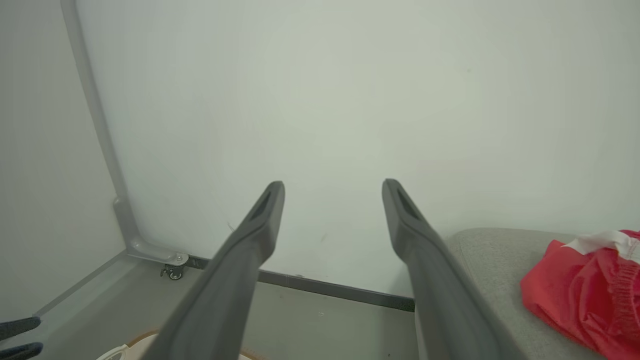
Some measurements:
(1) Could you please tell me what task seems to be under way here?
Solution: Possibly picking up or tidying clothing
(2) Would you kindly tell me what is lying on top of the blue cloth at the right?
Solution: The cloth is red and white, not blue.
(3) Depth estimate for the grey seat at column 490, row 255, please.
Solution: 379 mm
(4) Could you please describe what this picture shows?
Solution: Two grey gripper fingers reach into view in front of a plain pale panel, with a grey floor below, a rounded grey padded surface at the right holding some crumpled fabric, and a partly visible round-edged object at the bottom.
